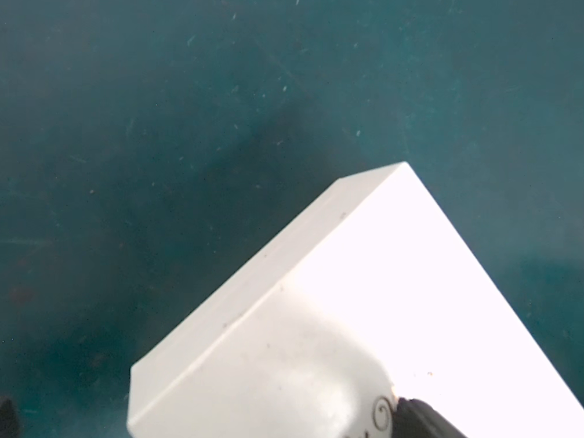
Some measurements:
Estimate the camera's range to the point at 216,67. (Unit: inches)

Looks like 4.8 inches.

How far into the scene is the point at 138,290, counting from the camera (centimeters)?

Its depth is about 11.3 centimeters.

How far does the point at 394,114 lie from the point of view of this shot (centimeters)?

Its depth is about 14.5 centimeters.

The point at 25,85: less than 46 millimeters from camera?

no

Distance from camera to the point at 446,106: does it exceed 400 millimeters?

no

